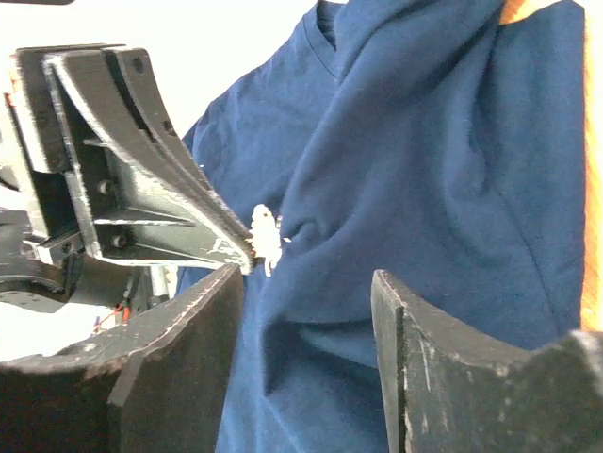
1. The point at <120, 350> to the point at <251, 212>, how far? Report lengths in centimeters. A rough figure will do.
28 centimeters
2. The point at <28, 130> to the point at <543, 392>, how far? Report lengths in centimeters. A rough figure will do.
20 centimeters
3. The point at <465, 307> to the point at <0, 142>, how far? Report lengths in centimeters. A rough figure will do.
24 centimeters
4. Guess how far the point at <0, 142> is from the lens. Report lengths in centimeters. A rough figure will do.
20 centimeters
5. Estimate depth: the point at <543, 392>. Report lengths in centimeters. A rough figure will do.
4 centimeters
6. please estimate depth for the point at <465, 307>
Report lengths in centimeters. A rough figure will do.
19 centimeters
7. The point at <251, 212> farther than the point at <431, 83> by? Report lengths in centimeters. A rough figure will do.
11 centimeters
